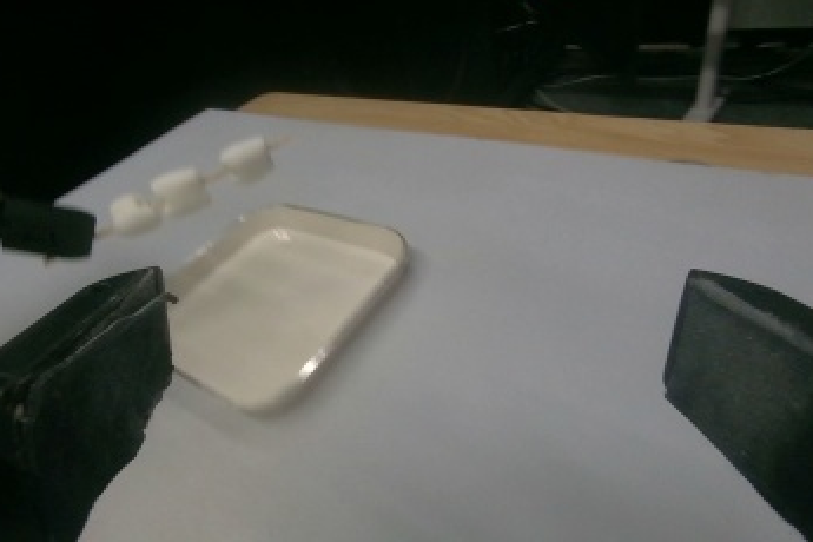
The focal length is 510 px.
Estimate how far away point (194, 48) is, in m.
1.133
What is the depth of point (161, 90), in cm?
109.4
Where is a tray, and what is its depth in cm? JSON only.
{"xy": [276, 291], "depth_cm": 34.1}
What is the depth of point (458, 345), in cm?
27.1
